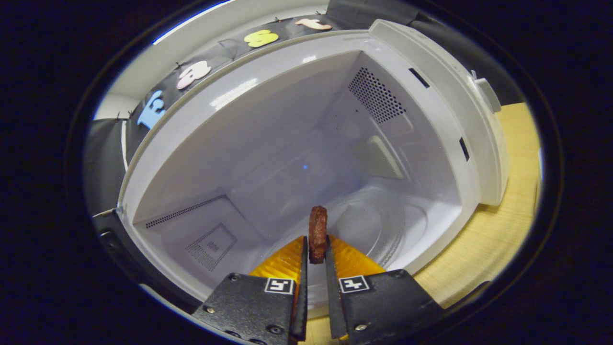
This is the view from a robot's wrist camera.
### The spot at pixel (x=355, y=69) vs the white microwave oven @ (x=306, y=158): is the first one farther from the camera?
No.

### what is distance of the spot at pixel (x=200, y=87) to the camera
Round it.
Around 6 cm.

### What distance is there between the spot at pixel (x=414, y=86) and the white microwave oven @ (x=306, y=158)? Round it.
Around 25 cm.

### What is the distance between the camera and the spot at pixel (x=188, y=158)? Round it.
Around 9 cm.

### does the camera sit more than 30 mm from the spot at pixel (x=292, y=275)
Yes.

